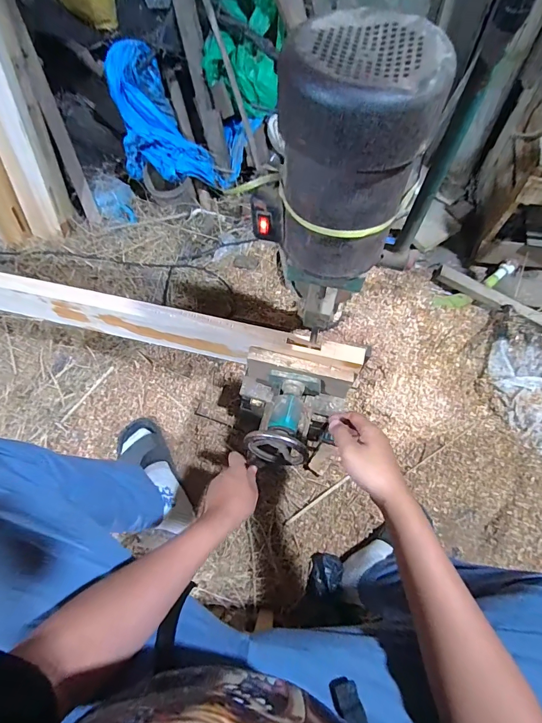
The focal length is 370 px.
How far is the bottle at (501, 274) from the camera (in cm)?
107.8
